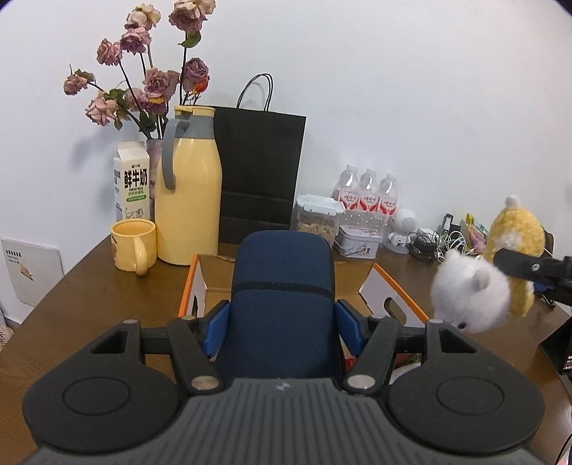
Would you say the point at column 107, row 89 is behind the plush dog @ column 479, row 286, depth-wise, from the camera's view? Yes or no? yes
Not the pixel distance, the real one: how far is the plush dog @ column 479, row 286 from the dark blue fabric case @ column 282, row 286? around 119 millimetres
The yellow mug @ column 134, row 245 or the dark blue fabric case @ column 282, row 286, which one's closer? the dark blue fabric case
The point at column 183, row 37 and the brown table @ column 89, row 293: which one is nearer to the camera? the brown table @ column 89, row 293
Tell me the distance from the camera to the open cardboard box @ column 393, row 290. around 423 millimetres
For the log: distance between the yellow mug @ column 134, row 245 and the open cardboard box @ column 393, row 290? around 458 millimetres
Tell me the distance from the camera to the point at column 227, row 360. around 114 millimetres
